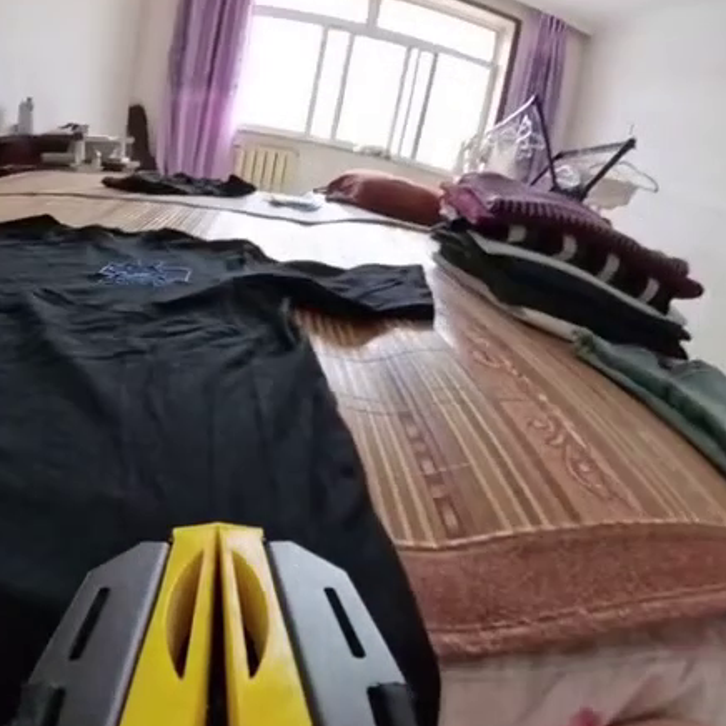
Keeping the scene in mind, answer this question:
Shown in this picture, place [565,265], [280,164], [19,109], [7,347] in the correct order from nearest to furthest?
1. [7,347]
2. [565,265]
3. [19,109]
4. [280,164]

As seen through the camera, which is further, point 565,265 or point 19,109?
point 19,109

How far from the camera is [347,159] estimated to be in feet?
16.654

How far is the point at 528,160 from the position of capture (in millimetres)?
4201

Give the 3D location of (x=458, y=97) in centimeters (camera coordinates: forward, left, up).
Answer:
(499.4, -120.2, 295.0)

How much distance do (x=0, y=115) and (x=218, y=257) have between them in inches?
123.31

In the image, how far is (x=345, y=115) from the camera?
16.320ft

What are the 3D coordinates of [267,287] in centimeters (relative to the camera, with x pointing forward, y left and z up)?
(70.6, 13.9, 11.7)

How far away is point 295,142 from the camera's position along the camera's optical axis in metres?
4.940

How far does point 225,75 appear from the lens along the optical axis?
14.569 ft

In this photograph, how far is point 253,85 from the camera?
470.9 centimetres

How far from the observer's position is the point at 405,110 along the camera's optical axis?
16.408 feet

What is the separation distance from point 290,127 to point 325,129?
1.224 feet

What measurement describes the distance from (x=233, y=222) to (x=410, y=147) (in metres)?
4.465

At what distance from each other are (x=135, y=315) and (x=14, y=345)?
162 mm

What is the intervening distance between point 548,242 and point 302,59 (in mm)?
4790

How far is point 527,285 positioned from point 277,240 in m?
0.572

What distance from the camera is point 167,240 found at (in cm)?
93.4

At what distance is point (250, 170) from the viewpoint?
195.02 inches

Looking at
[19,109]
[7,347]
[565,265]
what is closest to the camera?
[7,347]

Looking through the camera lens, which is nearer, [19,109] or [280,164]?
[19,109]

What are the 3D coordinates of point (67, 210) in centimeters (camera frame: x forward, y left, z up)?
(111.5, 77.4, 46.9)
